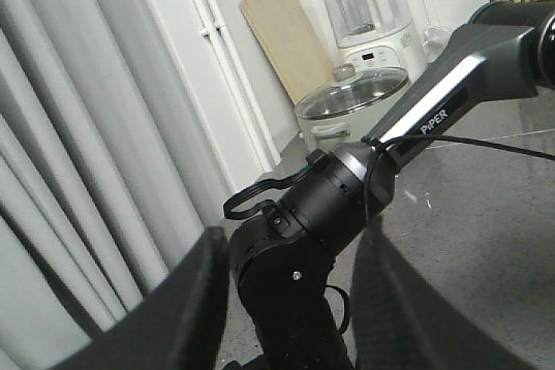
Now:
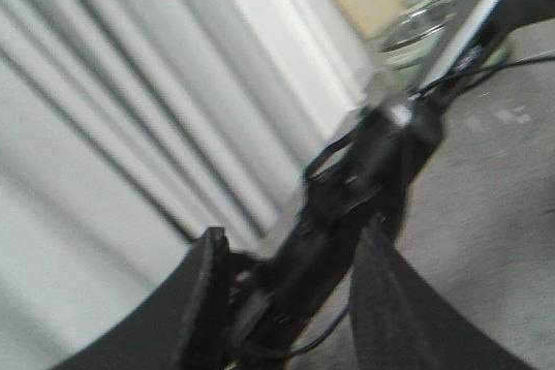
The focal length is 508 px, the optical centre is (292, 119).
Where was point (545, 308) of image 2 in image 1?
out of view
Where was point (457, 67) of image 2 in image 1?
moved
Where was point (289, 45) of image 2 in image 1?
[217, 98]
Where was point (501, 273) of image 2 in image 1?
hidden
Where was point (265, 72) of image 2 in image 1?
[188, 122]
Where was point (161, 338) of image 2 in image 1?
on the gripper
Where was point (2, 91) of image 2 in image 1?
out of view
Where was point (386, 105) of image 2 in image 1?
moved
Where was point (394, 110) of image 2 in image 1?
moved
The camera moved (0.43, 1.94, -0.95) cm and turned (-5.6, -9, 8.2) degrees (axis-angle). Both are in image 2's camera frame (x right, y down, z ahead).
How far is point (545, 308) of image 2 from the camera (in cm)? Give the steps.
Same point in image 1: out of view, so can't triangulate
Estimated depth ≈ 48.3 cm
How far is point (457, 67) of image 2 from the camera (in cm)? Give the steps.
Same point in image 1: it moved, so can't triangulate
Estimated depth ≈ 36.3 cm
